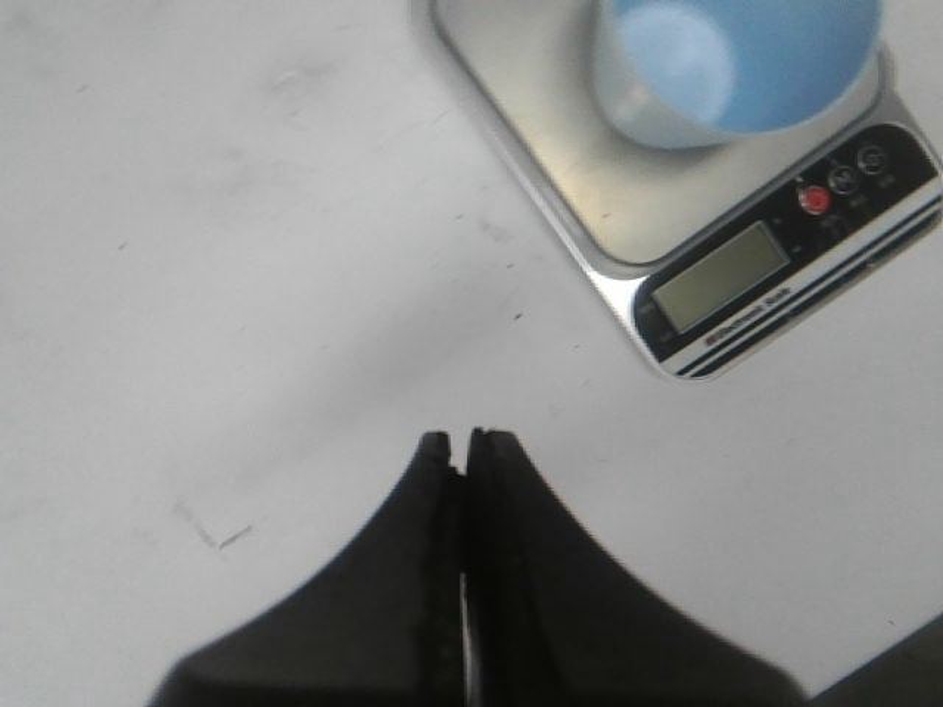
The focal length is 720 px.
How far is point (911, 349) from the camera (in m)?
0.32
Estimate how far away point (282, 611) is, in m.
0.07
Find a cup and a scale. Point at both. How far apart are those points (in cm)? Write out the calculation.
Cup: pixel (688, 72), depth ≈ 28.3 cm
Scale: pixel (712, 246), depth ≈ 29.5 cm
Offset in the image plane ≈ 6.8 cm
Depth offset = 29.5 − 28.3 = 1.2 cm
Total distance = √(offset in the image plane² + depth offset²) = √(6.8² + 1.2²) = 6.9 cm
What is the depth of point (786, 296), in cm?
29.9
